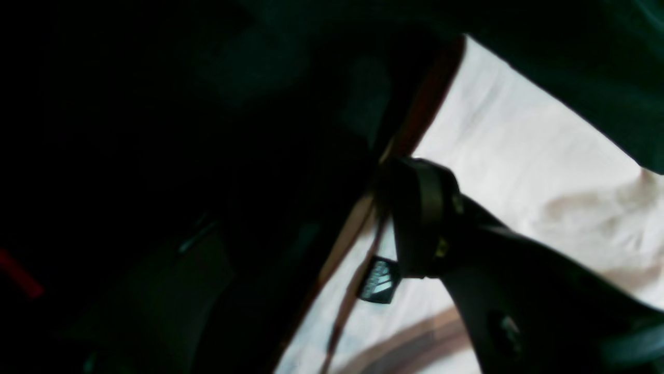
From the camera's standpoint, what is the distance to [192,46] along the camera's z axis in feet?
0.299

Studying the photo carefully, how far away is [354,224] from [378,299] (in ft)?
0.087

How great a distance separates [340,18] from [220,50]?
4.2 centimetres

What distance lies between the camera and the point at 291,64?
9.7cm

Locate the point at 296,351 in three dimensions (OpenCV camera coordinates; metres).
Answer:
(-0.015, 0.059, 0.102)

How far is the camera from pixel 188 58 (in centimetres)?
9.1

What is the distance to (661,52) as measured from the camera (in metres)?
0.121

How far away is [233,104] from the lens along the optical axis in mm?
95

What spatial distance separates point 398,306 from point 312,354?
3.7 cm

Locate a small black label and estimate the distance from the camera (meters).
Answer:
(380, 281), 0.095 meters

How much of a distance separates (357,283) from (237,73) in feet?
0.268

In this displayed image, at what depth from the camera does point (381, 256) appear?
96mm

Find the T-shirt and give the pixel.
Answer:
(519,156)

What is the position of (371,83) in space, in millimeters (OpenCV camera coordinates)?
(12, -39, 102)

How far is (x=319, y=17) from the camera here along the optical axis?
0.097 m

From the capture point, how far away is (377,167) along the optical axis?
0.337 feet
